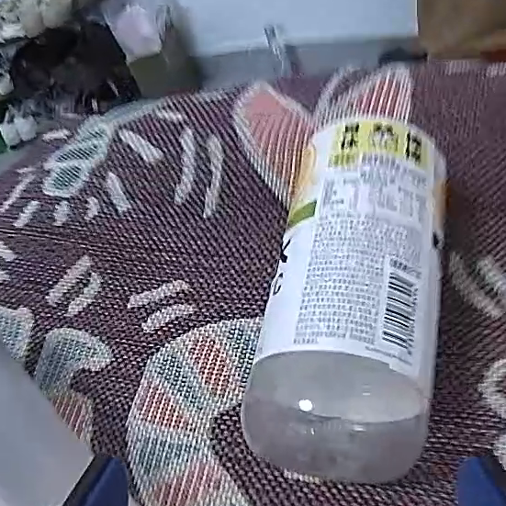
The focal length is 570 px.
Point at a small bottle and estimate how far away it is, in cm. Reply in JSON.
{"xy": [337, 398], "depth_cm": 17.3}
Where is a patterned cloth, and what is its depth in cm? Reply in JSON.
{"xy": [123, 256], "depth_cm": 29.6}
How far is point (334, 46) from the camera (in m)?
1.564
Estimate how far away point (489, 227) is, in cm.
25.0
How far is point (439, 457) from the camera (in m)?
0.203
